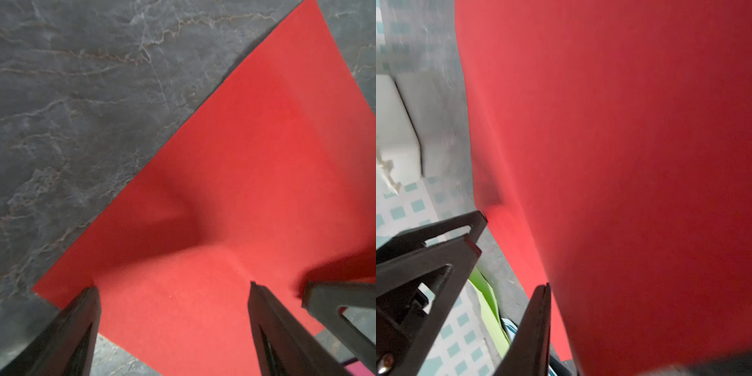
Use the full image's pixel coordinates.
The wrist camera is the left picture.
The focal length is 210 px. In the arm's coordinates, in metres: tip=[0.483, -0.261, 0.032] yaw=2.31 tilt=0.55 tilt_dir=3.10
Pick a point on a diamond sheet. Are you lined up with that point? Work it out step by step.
Diamond sheet: pixel (241, 182)
Spot straight below the gripper: (160, 286)
Error right in the picture ≈ 0.048 m
Error up in the picture ≈ 0.048 m
Picture right, in the arm's axes = (cos(yaw), sin(yaw)) = (cos(2.31), sin(2.31)) = (-0.674, 0.739)
Picture up, in the arm's axes = (-sin(yaw), cos(yaw)) = (-0.739, -0.674)
Move = error right * picture right + error up * picture up = 0.048 * (-0.674, 0.739) + 0.048 * (-0.739, -0.674) = (-0.068, 0.003) m
Goal = tip + move = (0.483, -0.261) + (-0.068, 0.003) = (0.415, -0.258) m
Length of the move = sqrt((-0.068)^2 + 0.003^2) = 0.068 m
Lined up (within 0.02 m)? 0.068 >= 0.02, so no
